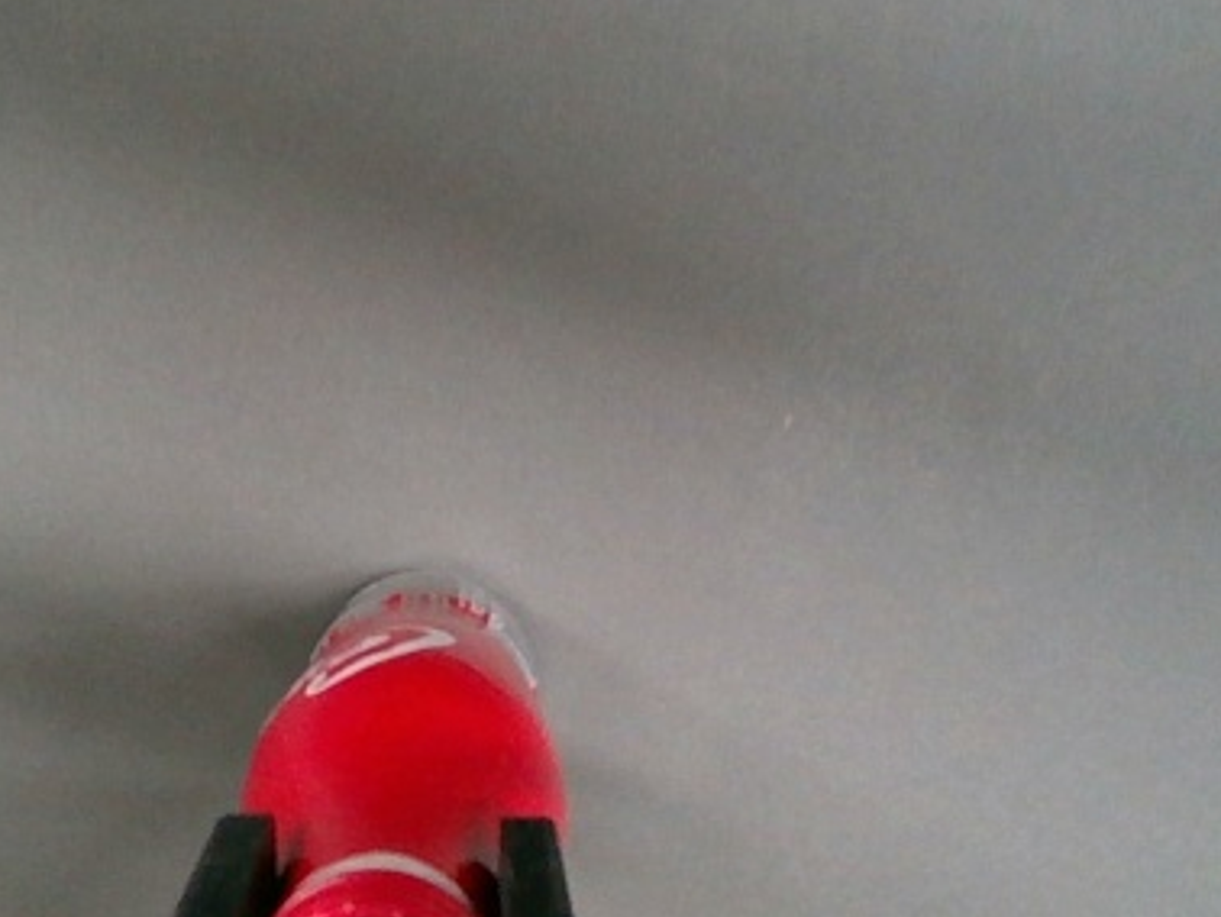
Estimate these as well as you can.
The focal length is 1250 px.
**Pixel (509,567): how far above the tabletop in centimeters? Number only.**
0.0

